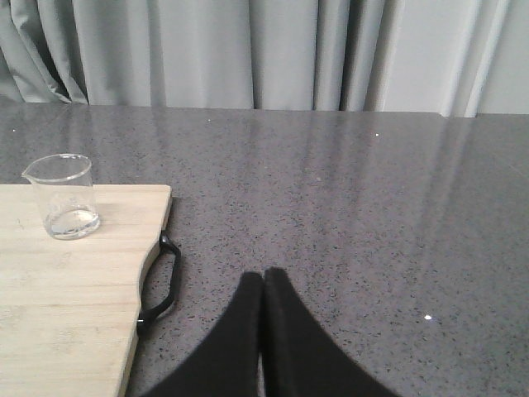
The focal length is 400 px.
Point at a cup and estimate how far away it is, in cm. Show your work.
Pixel: (59, 178)
Edges: (54, 154), (67, 239)
Apparent size = √((67 − 54)² + (239 − 154)²) = 86 px
Actual size ≈ 7.5 cm
Depth = focal length × actual size ÷ apparent size = 400 × 7.5 ÷ 86 = 34.9 cm
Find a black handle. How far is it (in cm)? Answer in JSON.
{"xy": [147, 316], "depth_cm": 28.9}
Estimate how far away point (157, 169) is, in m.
0.523
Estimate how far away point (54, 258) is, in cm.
33.1
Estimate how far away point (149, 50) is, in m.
0.714
